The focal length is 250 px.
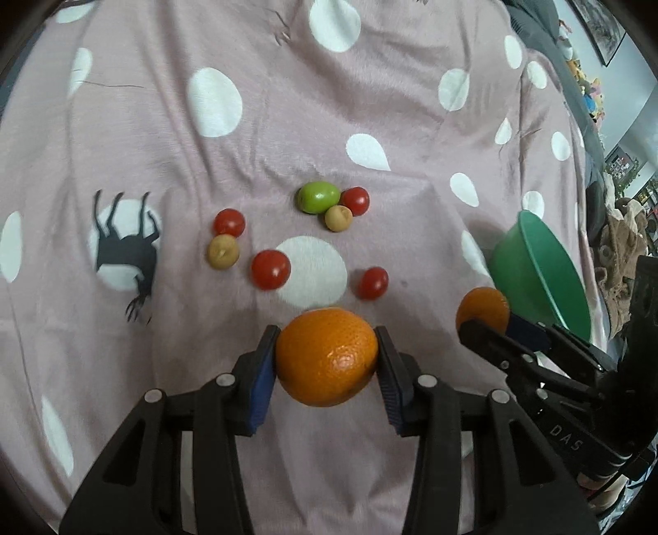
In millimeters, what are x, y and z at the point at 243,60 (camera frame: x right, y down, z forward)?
(-86, -208, 177)

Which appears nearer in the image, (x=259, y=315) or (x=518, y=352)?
(x=518, y=352)

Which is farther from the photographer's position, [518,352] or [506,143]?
[506,143]

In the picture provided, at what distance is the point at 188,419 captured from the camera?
0.201 ft

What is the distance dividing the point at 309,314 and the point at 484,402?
0.254ft

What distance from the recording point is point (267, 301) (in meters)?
0.19

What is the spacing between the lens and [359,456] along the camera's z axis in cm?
12.8

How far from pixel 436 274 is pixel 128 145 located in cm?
30.8

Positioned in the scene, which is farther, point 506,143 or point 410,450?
point 506,143

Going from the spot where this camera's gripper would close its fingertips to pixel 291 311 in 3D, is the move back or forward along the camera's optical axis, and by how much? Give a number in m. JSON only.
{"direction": "forward", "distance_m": 0.059}

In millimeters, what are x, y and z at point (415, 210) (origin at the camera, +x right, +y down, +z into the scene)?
(99, -67, 273)

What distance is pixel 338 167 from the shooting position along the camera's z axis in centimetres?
25.1

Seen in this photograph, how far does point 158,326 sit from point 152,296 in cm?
2.2

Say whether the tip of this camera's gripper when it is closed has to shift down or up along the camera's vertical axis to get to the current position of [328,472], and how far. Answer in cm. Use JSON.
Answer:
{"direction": "down", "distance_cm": 8.6}

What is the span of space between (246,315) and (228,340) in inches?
0.95

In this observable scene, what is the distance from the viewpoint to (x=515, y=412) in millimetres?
54

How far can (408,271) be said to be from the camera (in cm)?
23.8

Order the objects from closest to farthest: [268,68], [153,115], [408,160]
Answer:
[153,115]
[268,68]
[408,160]

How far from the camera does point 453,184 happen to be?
372mm

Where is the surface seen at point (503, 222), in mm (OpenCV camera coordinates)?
(323, -86, 381)

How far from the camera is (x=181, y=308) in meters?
0.14

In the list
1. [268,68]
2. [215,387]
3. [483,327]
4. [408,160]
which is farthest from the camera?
[408,160]

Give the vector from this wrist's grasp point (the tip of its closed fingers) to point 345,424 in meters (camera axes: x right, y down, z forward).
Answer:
(0.011, 0.071, 0.018)

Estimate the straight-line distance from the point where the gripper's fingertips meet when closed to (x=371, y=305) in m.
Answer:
0.09

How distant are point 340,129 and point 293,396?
0.28m

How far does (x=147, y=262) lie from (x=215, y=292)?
6.1 centimetres

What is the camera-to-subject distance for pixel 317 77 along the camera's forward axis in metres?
0.22
